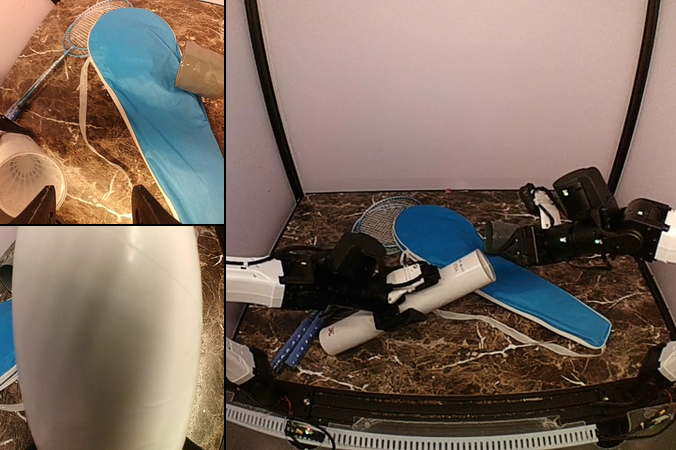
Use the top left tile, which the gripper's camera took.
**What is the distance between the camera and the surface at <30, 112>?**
44.8 centimeters.

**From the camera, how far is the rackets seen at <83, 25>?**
47.5 centimeters.

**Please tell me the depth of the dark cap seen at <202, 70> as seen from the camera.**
22.5 centimeters.

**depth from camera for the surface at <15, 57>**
62.1 centimeters.

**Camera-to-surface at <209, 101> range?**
28.4 centimeters.

